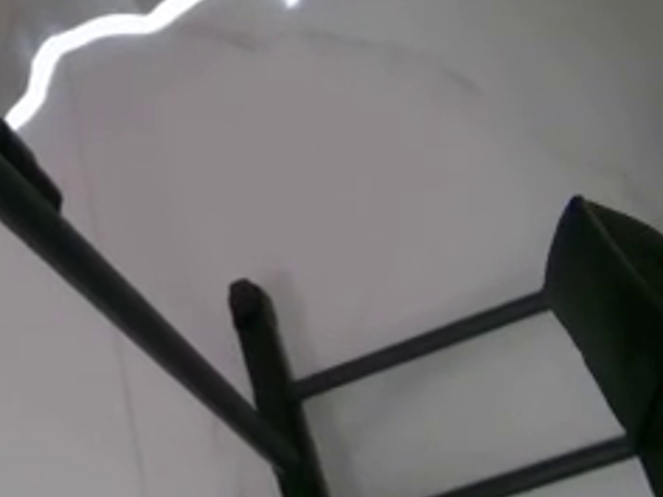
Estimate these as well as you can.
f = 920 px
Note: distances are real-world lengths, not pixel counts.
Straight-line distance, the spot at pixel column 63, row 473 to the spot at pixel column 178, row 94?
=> 47.2 centimetres
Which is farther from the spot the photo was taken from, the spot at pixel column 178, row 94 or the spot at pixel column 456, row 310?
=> the spot at pixel column 178, row 94
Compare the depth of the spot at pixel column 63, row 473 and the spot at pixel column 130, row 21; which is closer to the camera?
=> the spot at pixel column 63, row 473
